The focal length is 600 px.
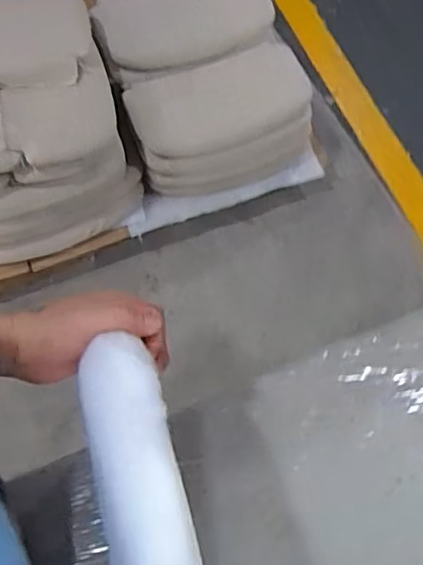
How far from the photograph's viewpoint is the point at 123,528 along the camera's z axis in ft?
1.384

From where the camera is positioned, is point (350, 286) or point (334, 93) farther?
point (334, 93)

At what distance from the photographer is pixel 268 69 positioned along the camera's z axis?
1.499 m

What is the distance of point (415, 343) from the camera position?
2.505 feet

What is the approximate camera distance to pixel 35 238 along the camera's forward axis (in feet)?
4.560

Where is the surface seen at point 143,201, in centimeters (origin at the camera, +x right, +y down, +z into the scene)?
(-17.7, -21.2, 154.1)

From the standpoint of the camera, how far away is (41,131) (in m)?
1.234

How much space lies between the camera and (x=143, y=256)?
1632 mm

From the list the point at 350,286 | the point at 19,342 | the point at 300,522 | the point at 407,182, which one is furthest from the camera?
the point at 407,182

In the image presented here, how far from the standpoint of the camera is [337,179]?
1.773m

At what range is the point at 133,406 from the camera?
445 mm

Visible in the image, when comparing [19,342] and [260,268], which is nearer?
[19,342]

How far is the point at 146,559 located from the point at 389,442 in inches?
15.42

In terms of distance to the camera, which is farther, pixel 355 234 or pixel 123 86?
pixel 355 234

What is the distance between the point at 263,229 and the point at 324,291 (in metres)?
0.254

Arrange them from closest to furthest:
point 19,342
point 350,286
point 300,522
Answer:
point 19,342, point 300,522, point 350,286

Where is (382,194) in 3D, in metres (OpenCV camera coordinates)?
(0.494, -0.260, 1.764)

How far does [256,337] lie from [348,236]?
42.2cm

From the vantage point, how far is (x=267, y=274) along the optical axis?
1640 millimetres

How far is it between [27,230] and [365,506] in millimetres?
958

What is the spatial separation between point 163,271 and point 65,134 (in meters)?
0.498

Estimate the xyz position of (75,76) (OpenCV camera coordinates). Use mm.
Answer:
(-295, -447, 1252)

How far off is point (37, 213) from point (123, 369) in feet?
3.124
